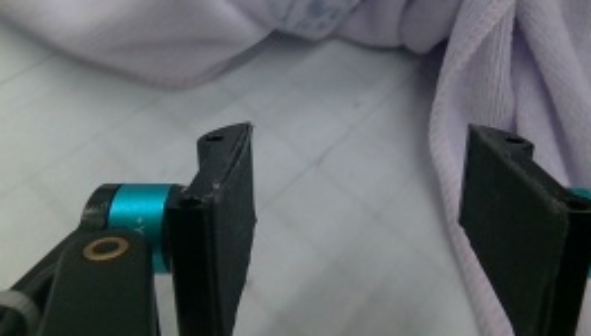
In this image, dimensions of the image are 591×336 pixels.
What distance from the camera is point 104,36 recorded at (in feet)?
0.47

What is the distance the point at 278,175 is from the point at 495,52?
83 millimetres

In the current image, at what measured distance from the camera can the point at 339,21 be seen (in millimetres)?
159

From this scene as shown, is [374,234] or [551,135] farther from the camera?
[551,135]

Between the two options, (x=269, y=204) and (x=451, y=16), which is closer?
(x=269, y=204)

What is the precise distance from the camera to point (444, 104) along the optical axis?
0.16 metres

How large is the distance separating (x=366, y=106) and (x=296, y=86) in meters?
0.02

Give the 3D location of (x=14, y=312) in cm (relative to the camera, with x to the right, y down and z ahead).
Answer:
(-3.6, 1.9, 6.5)

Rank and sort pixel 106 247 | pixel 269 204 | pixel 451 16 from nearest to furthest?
1. pixel 106 247
2. pixel 269 204
3. pixel 451 16

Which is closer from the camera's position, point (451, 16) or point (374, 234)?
point (374, 234)

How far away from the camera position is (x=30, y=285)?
6.9 cm

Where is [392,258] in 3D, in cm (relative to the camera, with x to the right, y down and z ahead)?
(2.7, 2.5, 13.4)

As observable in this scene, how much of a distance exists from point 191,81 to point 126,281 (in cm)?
10.2

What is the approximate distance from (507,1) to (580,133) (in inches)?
1.99

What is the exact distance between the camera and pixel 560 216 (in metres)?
0.07

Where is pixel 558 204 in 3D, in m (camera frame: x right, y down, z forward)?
(0.039, 0.005, 0.070)

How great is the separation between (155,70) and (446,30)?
0.10 meters

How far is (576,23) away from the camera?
17.7 cm

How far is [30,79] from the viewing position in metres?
0.14

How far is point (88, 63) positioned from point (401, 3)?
10.5 centimetres

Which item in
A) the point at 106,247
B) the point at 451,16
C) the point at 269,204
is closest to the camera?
the point at 106,247

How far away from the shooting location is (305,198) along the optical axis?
140 millimetres

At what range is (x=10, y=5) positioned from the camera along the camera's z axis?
0.15 m
